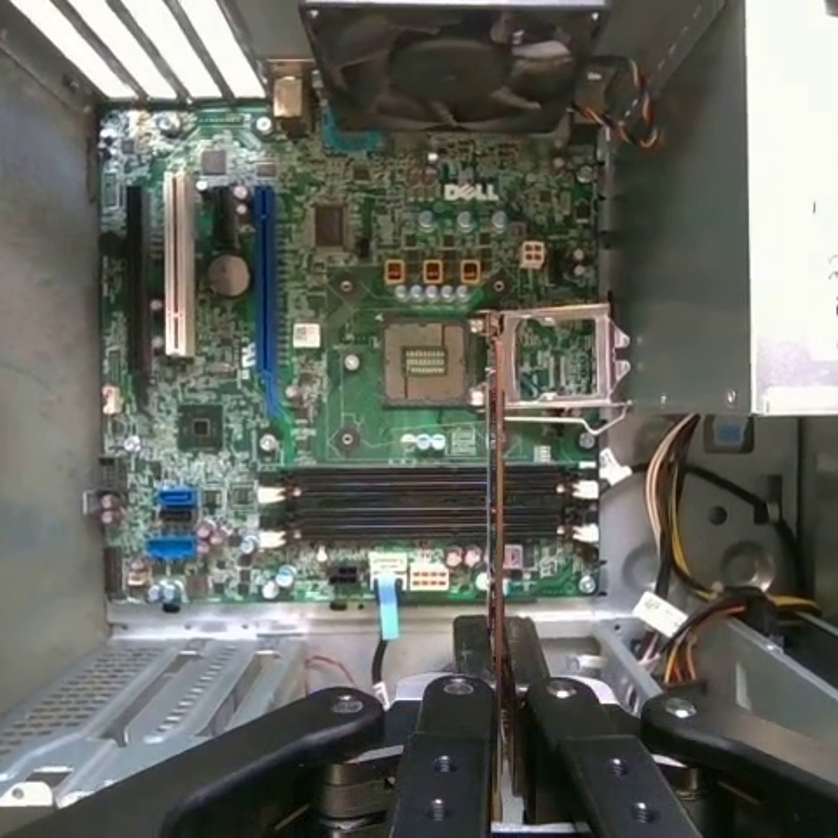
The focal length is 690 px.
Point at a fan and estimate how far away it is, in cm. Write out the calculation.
Location: (404, 68)
Edge pixels: (319, 66), (579, 70)
Span in pixels = √((579 - 319)² + (70 - 66)²) = 260 px
Actual span ≈ 9.0 cm
Distance from the camera = focal length · actual span / span in pixels = 690 · 9.0 / 260 = 23.9 cm
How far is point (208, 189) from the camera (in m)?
0.328
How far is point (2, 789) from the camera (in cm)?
20.6
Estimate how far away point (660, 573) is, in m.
0.345
